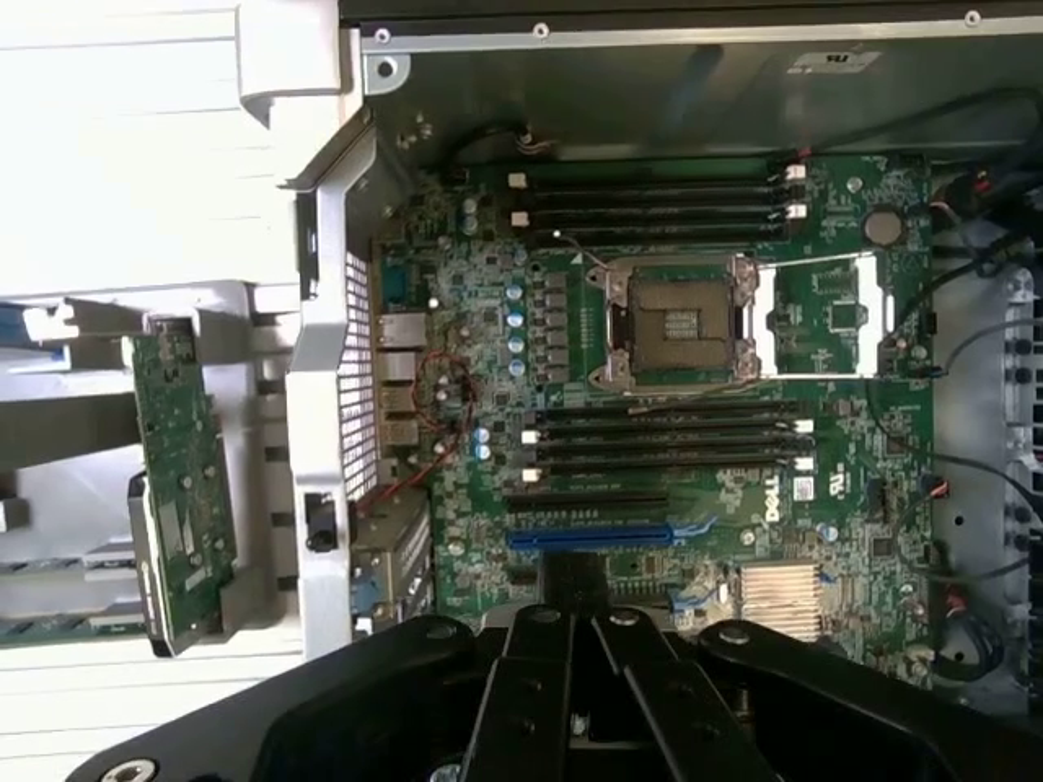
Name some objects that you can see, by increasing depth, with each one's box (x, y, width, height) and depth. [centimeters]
black cable: [800, 88, 243, 80]; 27.5 cm
black cable: [438, 121, 92, 50]; 30.9 cm
green circuit board card: [129, 319, 107, 338]; 32.0 cm
black cable: [895, 259, 84, 72]; 35.5 cm
black RAM slot: [530, 223, 259, 26]; 35.5 cm
green computer motherboard: [375, 156, 557, 528]; 35.8 cm
black RAM slot: [504, 492, 164, 21]; 35.9 cm
black RAM slot: [535, 399, 270, 21]; 35.9 cm
blue expansion slot: [507, 525, 168, 26]; 35.9 cm
black RAM slot: [535, 435, 257, 23]; 36.0 cm
black RAM slot: [531, 453, 264, 23]; 36.0 cm
silver heatsink: [740, 560, 81, 82]; 36.2 cm
black cable: [934, 609, 72, 74]; 36.3 cm

